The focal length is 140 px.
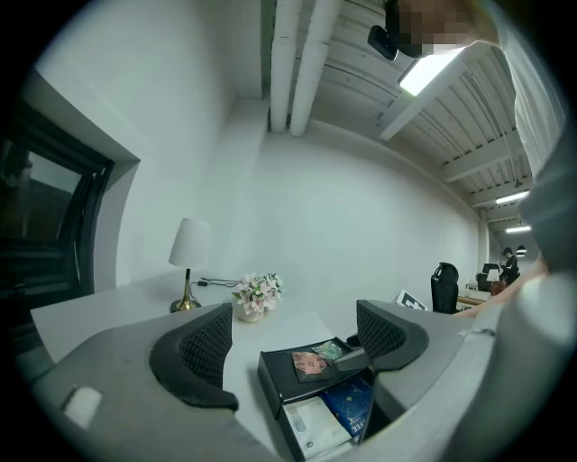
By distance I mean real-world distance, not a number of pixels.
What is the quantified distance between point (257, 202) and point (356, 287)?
129.9 cm

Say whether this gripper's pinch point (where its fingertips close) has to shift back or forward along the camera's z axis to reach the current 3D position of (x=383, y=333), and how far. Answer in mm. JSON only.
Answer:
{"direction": "back", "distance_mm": 57}

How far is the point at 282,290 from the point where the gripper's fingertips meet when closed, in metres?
0.584

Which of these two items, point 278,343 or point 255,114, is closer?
point 278,343

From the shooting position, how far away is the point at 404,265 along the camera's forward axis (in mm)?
1337

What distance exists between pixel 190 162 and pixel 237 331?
106.0 cm

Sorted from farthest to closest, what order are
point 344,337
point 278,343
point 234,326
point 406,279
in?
point 406,279 → point 344,337 → point 234,326 → point 278,343

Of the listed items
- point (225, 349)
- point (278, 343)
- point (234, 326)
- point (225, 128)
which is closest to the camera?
point (225, 349)

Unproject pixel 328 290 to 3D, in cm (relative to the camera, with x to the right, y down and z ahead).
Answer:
(37.4, 56.8, 123.3)

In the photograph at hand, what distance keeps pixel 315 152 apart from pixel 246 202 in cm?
90.7

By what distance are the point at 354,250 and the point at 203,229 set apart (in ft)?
4.245

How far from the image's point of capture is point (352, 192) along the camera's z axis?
132.7 centimetres

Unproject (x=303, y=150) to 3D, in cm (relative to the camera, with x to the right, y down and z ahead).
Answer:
(14.2, -86.6, 131.7)

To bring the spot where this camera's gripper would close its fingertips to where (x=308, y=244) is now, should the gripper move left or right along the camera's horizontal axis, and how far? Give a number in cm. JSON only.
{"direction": "right", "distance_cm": 16.5}

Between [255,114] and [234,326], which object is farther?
[255,114]

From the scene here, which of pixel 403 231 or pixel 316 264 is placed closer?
pixel 316 264

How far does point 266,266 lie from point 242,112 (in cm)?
155.5

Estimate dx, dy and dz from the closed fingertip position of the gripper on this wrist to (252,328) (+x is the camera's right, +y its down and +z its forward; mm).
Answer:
(-152, 322, 344)

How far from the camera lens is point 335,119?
1.283 metres

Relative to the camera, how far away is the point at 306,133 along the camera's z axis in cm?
134.0

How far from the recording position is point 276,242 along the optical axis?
1.218 metres

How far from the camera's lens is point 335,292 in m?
1.238

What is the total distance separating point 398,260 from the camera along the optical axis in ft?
4.373

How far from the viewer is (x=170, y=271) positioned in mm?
750

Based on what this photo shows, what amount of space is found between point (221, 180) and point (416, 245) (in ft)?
7.540

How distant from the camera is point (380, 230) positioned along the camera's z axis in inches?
52.33

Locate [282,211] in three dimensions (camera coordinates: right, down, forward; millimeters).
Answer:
(-69, -185, 1244)
